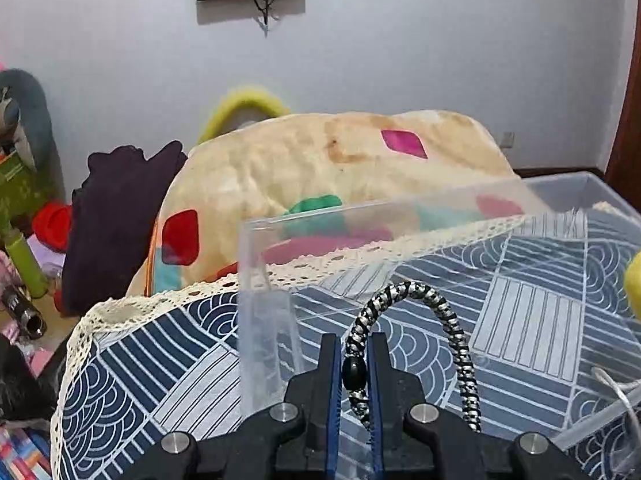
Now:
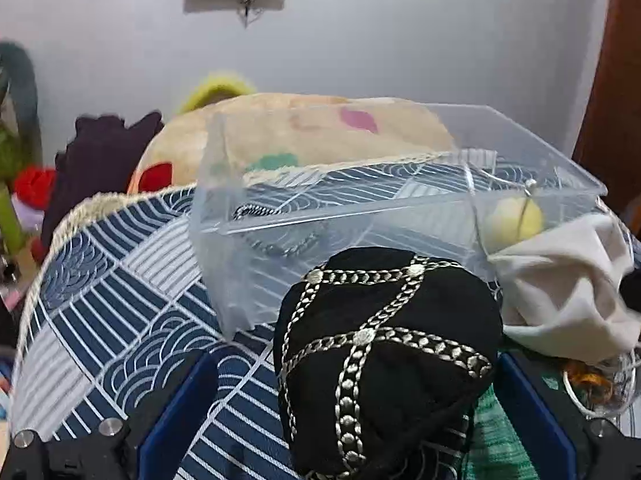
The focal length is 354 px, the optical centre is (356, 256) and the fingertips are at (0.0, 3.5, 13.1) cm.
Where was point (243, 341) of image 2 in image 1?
out of view
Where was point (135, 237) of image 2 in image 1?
[163, 376]
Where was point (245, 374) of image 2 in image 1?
out of view
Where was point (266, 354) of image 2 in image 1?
out of view
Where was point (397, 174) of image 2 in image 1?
[481, 264]
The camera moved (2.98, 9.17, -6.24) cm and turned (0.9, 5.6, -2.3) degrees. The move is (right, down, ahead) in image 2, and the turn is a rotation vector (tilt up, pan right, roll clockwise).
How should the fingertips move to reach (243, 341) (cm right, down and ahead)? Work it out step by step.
Match in image 1: out of view, so can't triangulate
Depth ~ 18.2 cm
Right of the camera ~ -6.2 cm
Down from the camera ~ 4.7 cm
From the fingertips = (right, down, depth) - fingertips = (-6.2, 4.7, 18.2) - (0.0, 3.5, 13.1) = (-6.2, 1.2, 5.1) cm
Between the fingers? no
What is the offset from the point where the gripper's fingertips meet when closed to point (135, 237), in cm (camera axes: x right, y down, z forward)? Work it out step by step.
Match in image 1: (163, 376)
Lens distortion: too large to triangulate
Depth ~ 24.6 cm
Right of the camera ~ -17.9 cm
Down from the camera ~ -1.5 cm
From the fingertips = (right, down, depth) - fingertips = (-17.9, -1.5, 24.6) - (0.0, 3.5, 13.1) = (-17.9, -5.0, 11.5) cm
Between the fingers? no
